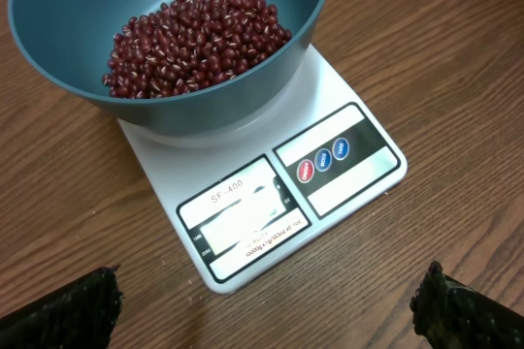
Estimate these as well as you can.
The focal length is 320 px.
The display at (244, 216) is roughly 6.8 centimetres across.
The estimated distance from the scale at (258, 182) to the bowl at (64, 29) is 14.9 centimetres.
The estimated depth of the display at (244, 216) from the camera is 19.8 centimetres.
